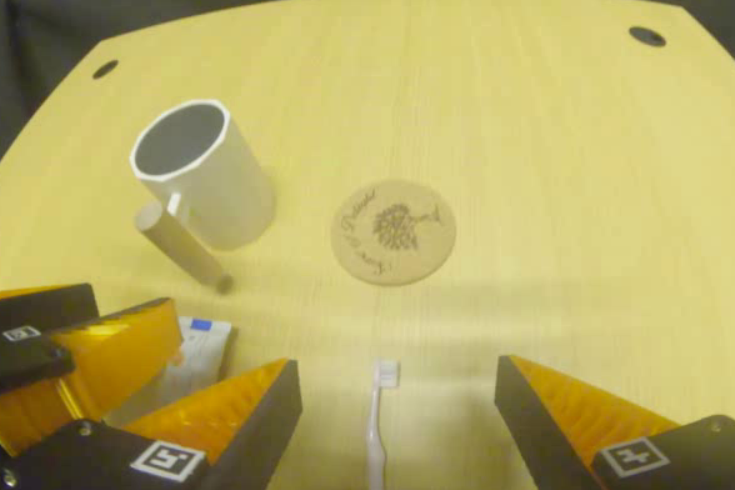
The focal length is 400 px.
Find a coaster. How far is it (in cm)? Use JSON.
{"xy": [393, 231], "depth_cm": 29.9}
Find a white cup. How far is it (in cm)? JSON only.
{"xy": [226, 178], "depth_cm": 24.9}
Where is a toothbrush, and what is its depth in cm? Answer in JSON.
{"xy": [386, 371], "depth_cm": 23.4}
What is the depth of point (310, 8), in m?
0.562
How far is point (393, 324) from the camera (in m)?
0.257
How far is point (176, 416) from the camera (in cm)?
8.9
